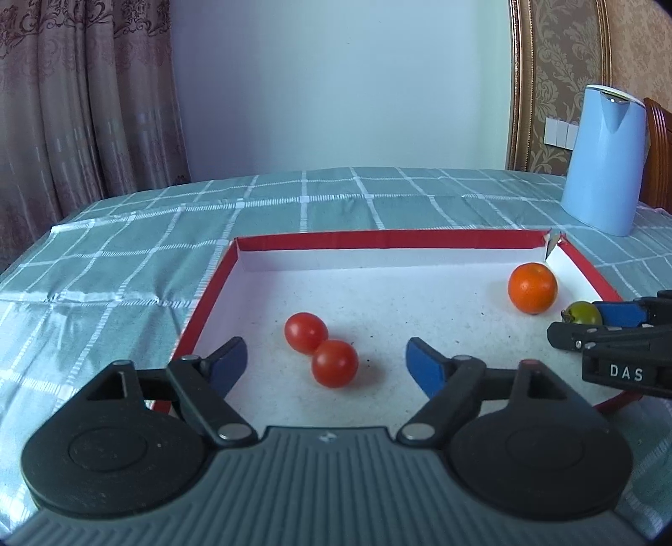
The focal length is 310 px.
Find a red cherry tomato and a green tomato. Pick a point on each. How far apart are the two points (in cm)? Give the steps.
Red cherry tomato: pixel (334, 363), depth ≈ 16.4 cm
Green tomato: pixel (582, 311), depth ≈ 16.6 cm
Offset in the image plane ≈ 17.8 cm
Depth offset = 16.6 − 16.4 = 0.2 cm
Straight-line distance = √(offset in the image plane² + depth offset²) = √(17.8² + 0.2²) = 17.8 cm
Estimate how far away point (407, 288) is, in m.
0.25
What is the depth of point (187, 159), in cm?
115.5
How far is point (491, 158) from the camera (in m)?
0.94
